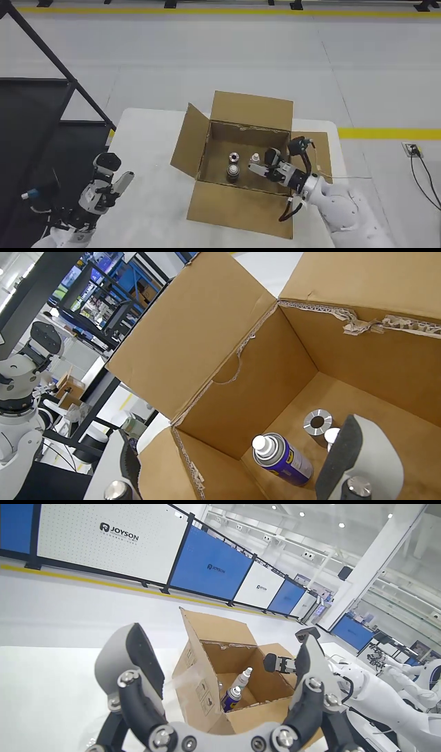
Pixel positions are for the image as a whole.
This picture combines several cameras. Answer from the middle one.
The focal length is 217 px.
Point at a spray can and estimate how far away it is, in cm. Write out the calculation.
Location: (282, 459)
Edges: (272, 473), (291, 445)
Apparent size = √((291 - 272)² + (473 - 445)²) = 34 px
True size ≈ 3.9 cm
Depth = focal length × true size / apparent size = 217 × 3.9 / 34 = 24.9 cm
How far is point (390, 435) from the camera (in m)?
0.268
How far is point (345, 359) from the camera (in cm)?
28.0
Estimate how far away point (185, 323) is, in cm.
29.2
